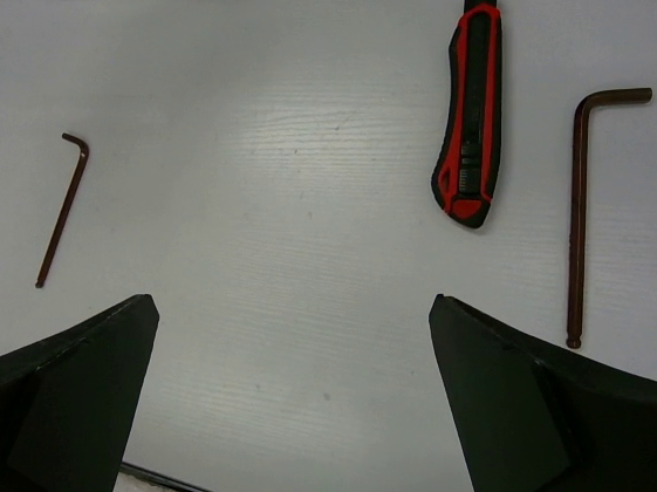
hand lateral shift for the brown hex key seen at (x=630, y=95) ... 20.2 centimetres to the right.
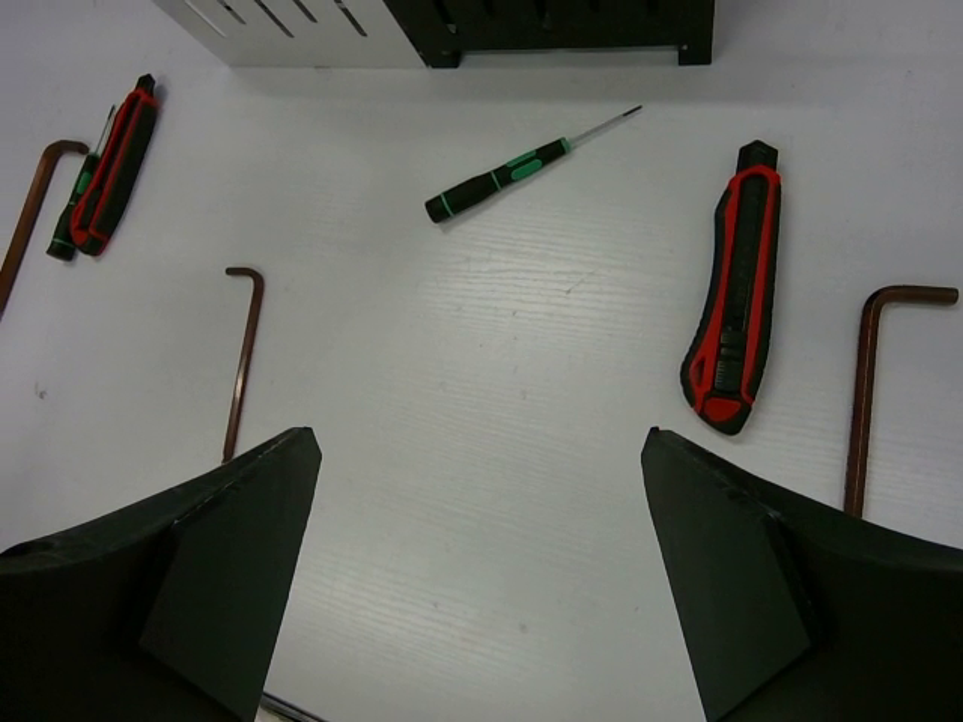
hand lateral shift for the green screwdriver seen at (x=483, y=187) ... 0.3 centimetres to the right.
